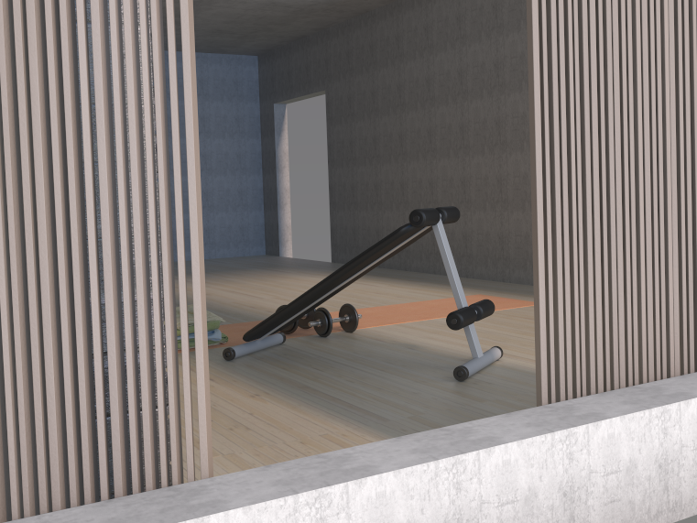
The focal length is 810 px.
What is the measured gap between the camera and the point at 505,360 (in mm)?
3936

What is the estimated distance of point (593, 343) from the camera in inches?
88.6

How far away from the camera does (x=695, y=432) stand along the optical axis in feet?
7.11

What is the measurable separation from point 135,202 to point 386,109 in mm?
7100

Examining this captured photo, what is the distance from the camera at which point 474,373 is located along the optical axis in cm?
363

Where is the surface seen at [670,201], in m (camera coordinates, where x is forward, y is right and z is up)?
(2.38, 0.94, 0.18)

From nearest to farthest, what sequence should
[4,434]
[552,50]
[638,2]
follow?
[4,434]
[552,50]
[638,2]

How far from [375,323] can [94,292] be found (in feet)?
12.0

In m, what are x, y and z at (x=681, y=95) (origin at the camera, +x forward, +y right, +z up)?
(2.39, 0.98, 0.49)

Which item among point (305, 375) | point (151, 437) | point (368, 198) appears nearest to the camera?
point (151, 437)

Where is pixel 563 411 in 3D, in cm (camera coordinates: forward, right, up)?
(207, 54, -38)

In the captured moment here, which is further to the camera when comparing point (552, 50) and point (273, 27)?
point (273, 27)

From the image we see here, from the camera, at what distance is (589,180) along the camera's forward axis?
7.26ft

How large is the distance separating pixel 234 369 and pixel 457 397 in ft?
3.89

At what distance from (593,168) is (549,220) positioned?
0.22m

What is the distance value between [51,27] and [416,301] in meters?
4.77

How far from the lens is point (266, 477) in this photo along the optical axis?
167cm

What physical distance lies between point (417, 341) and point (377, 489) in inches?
113

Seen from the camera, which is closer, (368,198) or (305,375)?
(305,375)

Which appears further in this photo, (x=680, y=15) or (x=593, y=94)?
(x=680, y=15)

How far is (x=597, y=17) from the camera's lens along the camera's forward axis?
7.26 feet

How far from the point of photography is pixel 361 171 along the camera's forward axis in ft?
29.6

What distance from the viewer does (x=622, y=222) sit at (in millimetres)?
2317
